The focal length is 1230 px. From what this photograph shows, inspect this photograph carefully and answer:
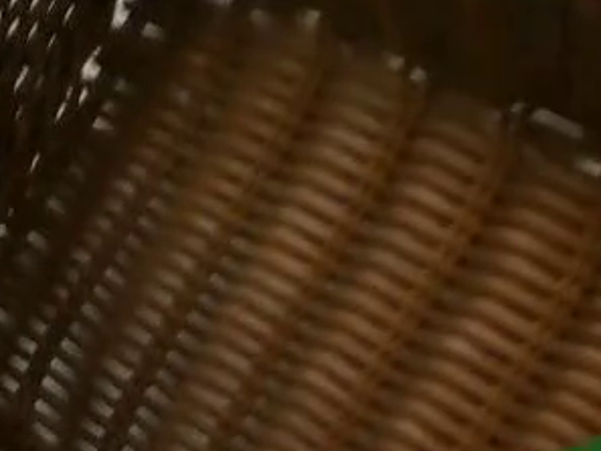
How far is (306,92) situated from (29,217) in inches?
3.45

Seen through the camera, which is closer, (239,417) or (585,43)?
(585,43)

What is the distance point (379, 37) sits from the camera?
322 millimetres

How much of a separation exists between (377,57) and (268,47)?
0.031 m

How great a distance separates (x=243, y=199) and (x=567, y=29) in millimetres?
106

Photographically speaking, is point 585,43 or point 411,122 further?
point 411,122

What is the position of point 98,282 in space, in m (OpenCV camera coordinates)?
(-0.057, 0.016, 0.344)

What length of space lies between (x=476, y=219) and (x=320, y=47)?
2.49 inches

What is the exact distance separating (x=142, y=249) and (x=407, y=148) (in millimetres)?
78

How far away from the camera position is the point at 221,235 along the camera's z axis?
33.5 centimetres

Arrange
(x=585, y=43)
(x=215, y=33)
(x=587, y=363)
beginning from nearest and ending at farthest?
(x=585, y=43) < (x=587, y=363) < (x=215, y=33)

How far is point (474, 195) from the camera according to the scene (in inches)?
12.46

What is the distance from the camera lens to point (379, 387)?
315 mm

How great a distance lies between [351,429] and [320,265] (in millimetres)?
43

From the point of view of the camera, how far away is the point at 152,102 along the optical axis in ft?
1.139

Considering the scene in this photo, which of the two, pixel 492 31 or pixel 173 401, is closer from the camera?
pixel 492 31

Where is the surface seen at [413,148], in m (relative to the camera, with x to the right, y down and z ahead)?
(0.029, -0.020, 0.322)

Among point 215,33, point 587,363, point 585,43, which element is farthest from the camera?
point 215,33

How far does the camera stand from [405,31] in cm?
31.0

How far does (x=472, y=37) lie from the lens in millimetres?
292

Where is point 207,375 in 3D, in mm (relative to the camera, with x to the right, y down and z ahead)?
(-25, 41, 331)

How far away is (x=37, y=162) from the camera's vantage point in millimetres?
348

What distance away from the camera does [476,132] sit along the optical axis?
0.319 meters
